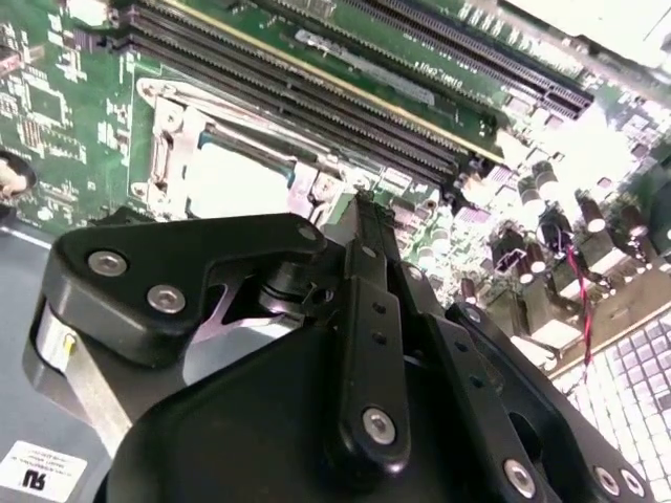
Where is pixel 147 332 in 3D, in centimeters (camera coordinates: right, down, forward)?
(-3.0, 1.3, 6.6)

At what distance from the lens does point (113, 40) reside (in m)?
0.142

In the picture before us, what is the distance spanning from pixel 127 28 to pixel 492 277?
185 mm

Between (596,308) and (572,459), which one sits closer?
(572,459)

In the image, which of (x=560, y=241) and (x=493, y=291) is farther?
(x=493, y=291)

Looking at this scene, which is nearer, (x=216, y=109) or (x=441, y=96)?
(x=441, y=96)

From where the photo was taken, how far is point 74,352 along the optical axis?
7.1 cm

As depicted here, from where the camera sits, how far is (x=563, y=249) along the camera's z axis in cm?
16.1

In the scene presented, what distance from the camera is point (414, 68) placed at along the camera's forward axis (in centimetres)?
14.3

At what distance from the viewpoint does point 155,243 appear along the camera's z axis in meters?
0.082

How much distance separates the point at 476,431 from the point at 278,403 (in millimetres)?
33

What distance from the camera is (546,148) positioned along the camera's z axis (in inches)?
6.10

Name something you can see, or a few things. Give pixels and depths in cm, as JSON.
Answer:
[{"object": "cpu", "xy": [239, 181], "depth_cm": 17.9}]

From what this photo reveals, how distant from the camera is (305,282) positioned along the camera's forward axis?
0.111 meters

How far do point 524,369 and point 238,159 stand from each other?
5.13 inches

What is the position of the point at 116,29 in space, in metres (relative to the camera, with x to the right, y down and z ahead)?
(-0.076, -0.077, 0.144)

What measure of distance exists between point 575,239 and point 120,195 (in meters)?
0.216

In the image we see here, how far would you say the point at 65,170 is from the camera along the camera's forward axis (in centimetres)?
20.5
